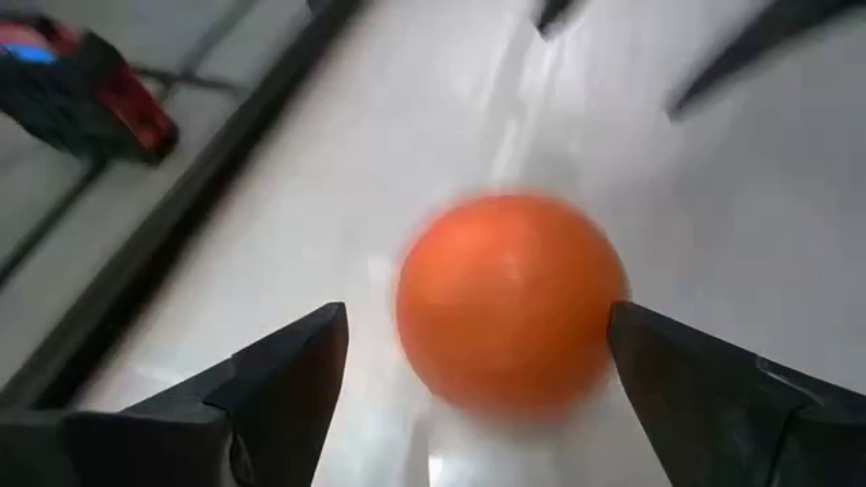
- Quick check: fingertips to the orange at column 512, row 284, along the approach axis, how far, in meters?
- 0.007 m.
- Could you tell me how far to the left or right the orange at column 512, row 284 is from the fingers, in meters?
- Something like 0.009 m right.
